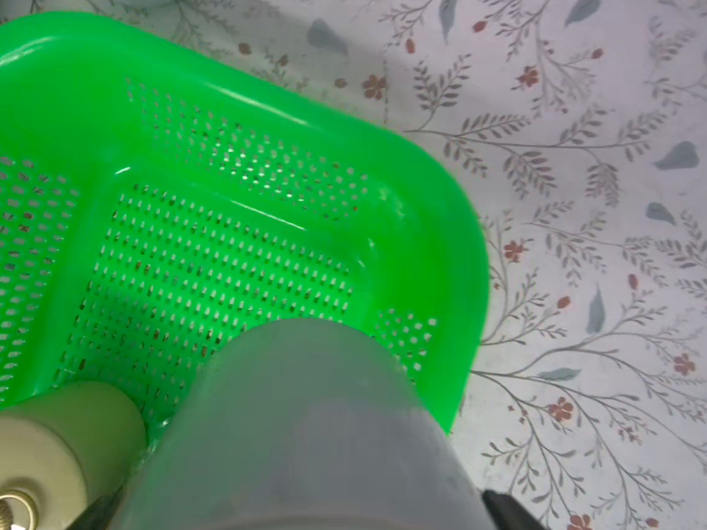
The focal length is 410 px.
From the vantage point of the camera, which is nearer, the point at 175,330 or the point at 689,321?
the point at 175,330

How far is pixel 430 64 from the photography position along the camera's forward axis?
1.006 ft

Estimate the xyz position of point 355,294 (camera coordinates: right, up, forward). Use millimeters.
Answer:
(-1, -20, 286)

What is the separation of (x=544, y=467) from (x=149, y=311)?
0.949 feet

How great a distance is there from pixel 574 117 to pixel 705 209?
0.366ft

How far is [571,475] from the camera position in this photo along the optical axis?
0.299 meters

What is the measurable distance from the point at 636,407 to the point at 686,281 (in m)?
0.090

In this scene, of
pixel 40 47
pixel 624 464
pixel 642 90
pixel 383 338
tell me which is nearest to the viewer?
pixel 40 47

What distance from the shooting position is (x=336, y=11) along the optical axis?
30.0 cm

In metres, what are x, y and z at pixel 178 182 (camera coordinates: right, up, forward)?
(-0.121, 0.052, 0.271)

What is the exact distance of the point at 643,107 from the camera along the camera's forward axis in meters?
0.327

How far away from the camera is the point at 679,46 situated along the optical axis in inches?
13.19

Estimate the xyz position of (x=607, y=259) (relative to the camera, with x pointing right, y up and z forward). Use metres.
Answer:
(0.175, 0.002, 0.314)

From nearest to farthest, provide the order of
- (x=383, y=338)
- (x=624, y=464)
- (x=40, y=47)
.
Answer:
(x=40, y=47), (x=383, y=338), (x=624, y=464)

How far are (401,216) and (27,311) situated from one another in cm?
23.5

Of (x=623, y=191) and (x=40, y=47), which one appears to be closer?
(x=40, y=47)

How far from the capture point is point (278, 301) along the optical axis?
27.8cm

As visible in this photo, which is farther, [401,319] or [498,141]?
[498,141]

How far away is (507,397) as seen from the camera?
29.6cm

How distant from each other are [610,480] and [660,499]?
0.037 m

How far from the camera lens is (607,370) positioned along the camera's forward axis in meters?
0.308

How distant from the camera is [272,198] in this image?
263 millimetres

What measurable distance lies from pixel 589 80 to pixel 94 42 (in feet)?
1.047
